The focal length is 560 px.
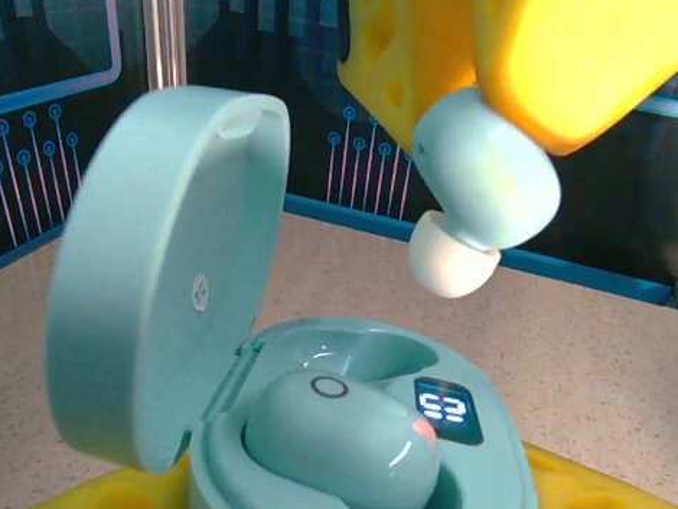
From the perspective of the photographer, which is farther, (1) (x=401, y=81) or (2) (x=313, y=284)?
(2) (x=313, y=284)

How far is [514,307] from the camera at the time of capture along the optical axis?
61.1cm

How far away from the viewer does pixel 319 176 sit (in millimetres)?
815

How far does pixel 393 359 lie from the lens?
93mm

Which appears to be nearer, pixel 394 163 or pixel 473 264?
pixel 473 264

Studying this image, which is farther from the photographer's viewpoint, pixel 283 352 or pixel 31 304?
pixel 31 304

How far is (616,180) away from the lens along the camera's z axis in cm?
66.9

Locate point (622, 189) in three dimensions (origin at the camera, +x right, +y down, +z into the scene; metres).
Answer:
(0.345, -0.079, 0.671)

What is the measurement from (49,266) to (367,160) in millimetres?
413

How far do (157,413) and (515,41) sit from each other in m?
0.056

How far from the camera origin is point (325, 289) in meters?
0.615

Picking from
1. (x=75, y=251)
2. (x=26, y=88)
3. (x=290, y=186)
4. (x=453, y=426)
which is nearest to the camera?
(x=75, y=251)

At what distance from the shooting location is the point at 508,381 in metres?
0.505

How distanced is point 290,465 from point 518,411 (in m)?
0.462

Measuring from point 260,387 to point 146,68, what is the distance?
0.811 m

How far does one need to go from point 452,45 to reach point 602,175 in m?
0.666

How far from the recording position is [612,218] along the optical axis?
2.267 ft

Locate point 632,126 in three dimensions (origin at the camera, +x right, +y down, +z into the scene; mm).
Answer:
(339, -148, 637)

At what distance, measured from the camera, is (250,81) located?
0.785 metres

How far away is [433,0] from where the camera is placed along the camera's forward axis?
0.085m

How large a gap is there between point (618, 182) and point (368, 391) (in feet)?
2.307

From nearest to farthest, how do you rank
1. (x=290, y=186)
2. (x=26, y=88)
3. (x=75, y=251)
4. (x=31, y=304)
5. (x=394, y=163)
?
1. (x=75, y=251)
2. (x=31, y=304)
3. (x=26, y=88)
4. (x=394, y=163)
5. (x=290, y=186)

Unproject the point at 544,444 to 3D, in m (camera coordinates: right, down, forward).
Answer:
(0.166, 0.153, 0.442)
